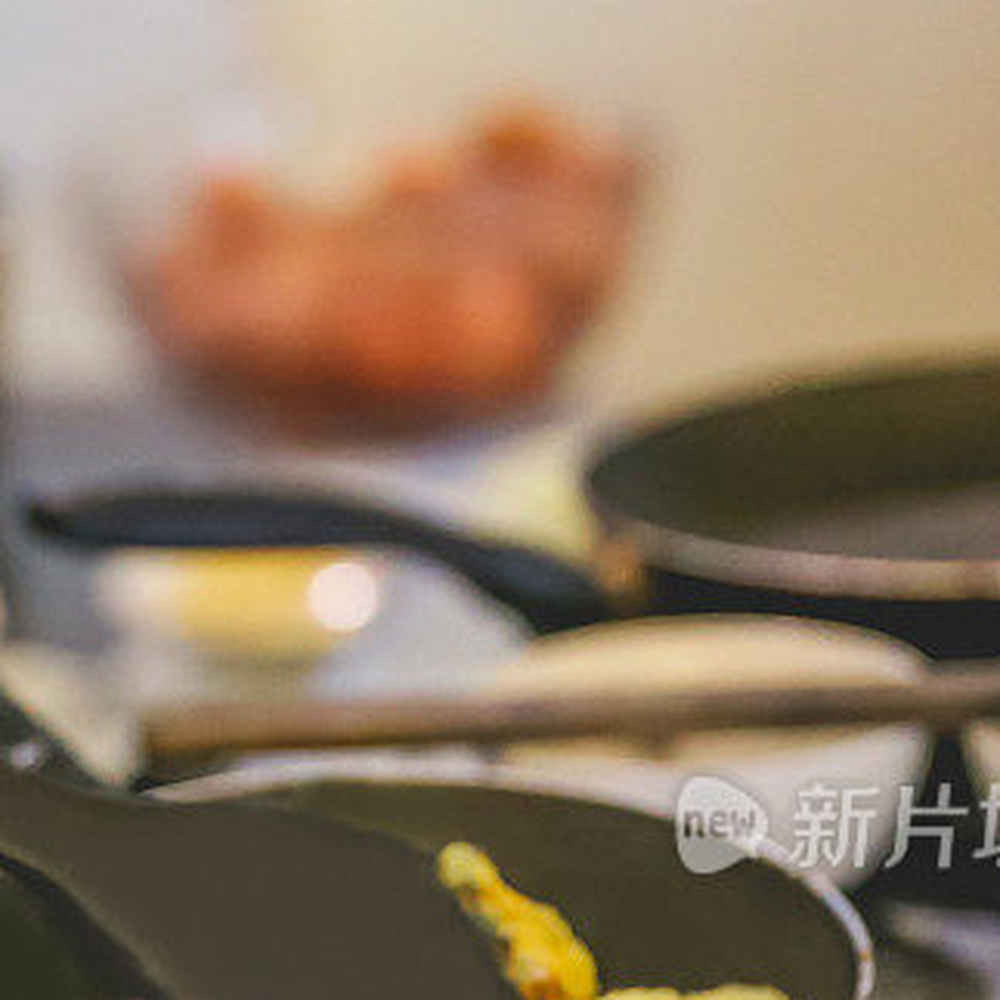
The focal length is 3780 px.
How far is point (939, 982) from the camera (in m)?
0.84
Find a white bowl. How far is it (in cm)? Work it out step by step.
Location: (741, 753)
Edges: (496, 670), (921, 769)
Size in the image = √((921 - 496)² + (769 - 670)²) = 436 px
True size ≈ 10.1 cm
Depth = focal length × true size / size in the image = 3780 × 10.1 / 436 = 87.6 cm
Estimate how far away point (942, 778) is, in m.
0.87
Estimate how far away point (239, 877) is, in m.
0.74
